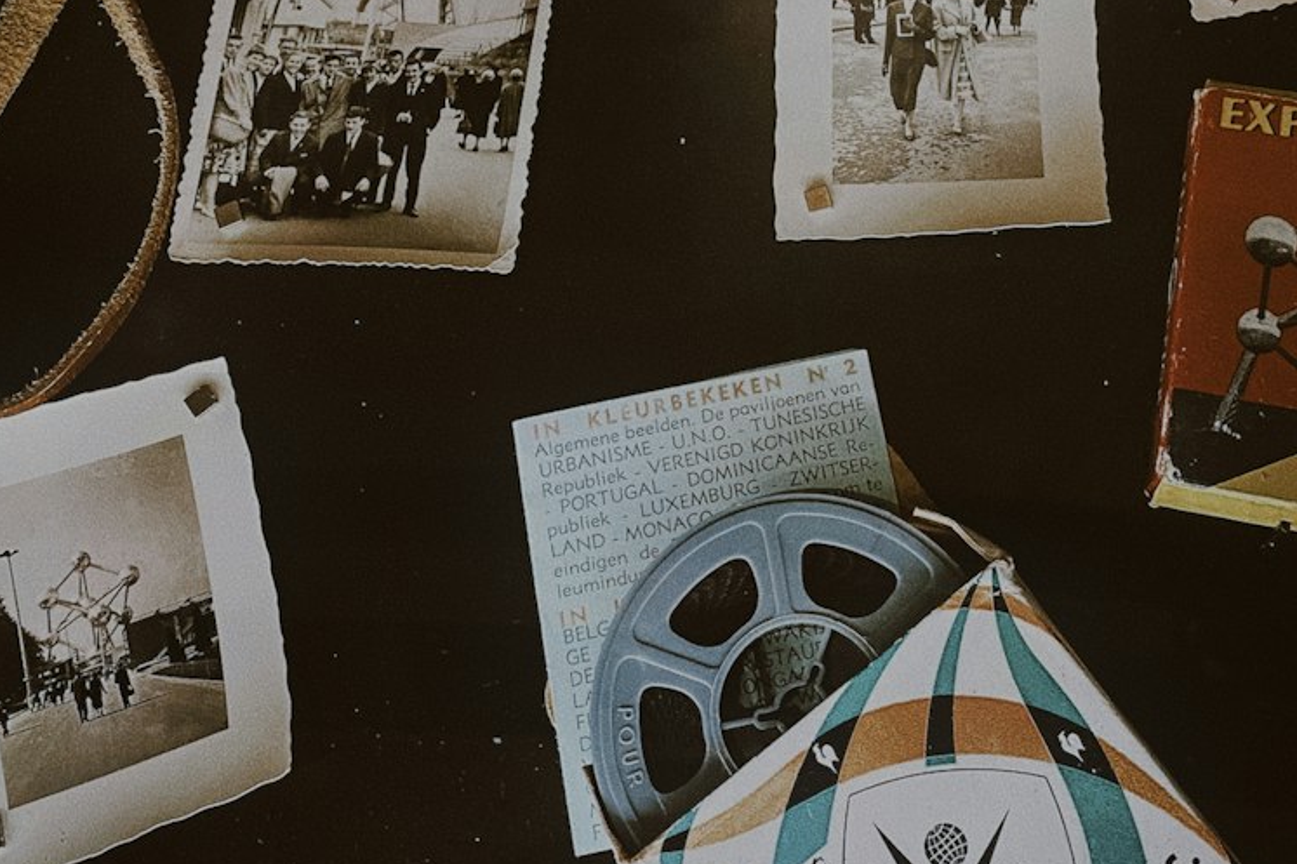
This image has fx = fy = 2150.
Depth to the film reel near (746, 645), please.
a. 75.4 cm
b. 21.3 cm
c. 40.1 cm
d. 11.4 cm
c
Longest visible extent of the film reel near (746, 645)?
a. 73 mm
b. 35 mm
a
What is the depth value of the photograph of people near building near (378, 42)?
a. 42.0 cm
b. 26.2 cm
a
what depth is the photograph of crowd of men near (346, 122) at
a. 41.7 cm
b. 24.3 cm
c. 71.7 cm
a
